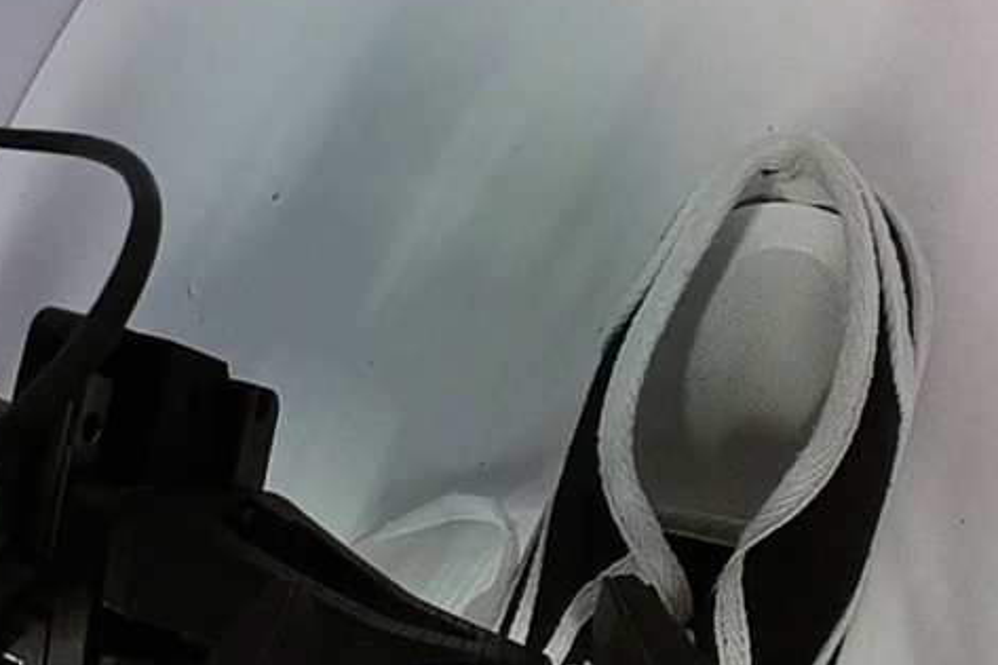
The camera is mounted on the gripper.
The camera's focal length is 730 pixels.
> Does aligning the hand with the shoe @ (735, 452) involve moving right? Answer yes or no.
Yes
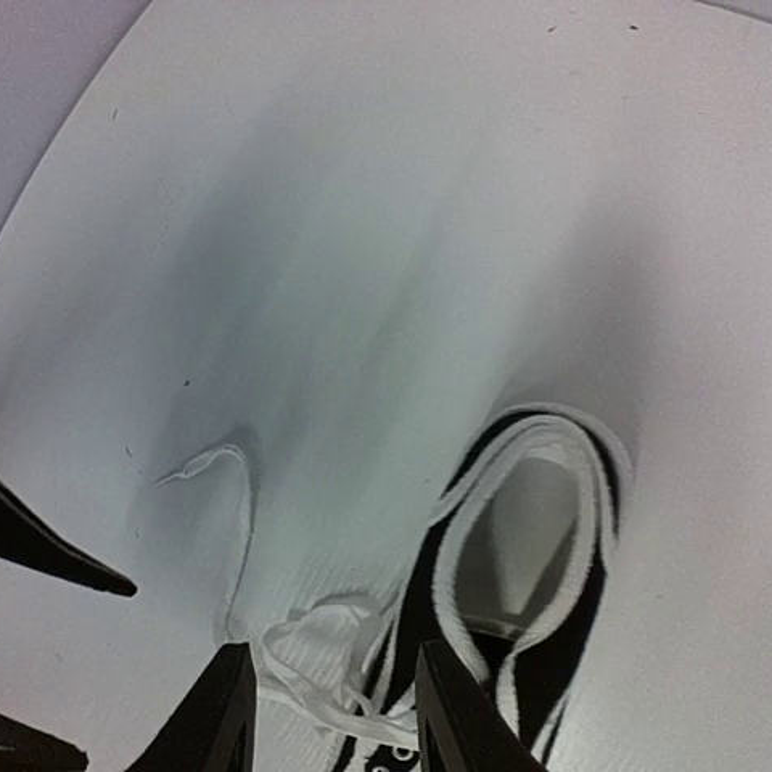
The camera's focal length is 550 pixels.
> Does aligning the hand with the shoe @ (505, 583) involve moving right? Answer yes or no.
Yes
